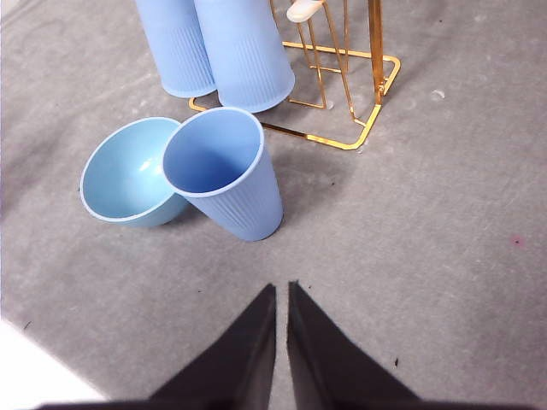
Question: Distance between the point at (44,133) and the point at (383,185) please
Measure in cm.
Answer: approx. 46 centimetres

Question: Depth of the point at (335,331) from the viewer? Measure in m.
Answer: approx. 0.09 metres

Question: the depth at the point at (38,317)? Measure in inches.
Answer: approx. 15 inches

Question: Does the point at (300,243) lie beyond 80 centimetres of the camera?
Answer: no

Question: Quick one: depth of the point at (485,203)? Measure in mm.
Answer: approx. 321 millimetres

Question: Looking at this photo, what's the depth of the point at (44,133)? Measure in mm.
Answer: approx. 529 millimetres

